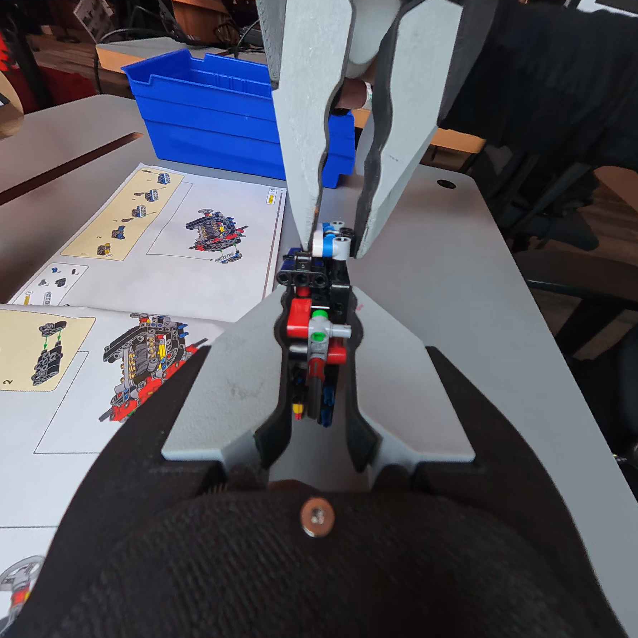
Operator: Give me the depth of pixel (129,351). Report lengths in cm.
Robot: 20 cm
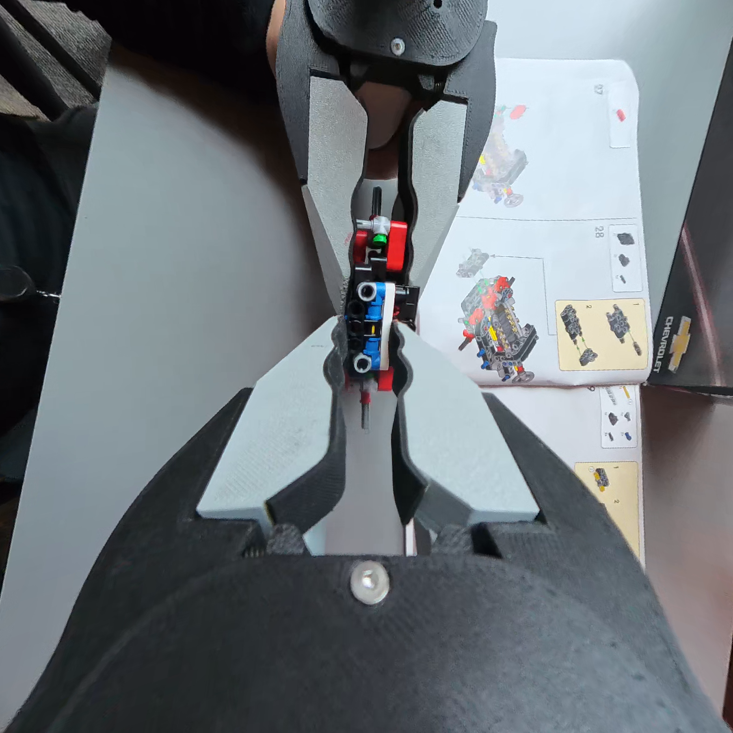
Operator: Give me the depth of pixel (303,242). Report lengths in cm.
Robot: 26 cm
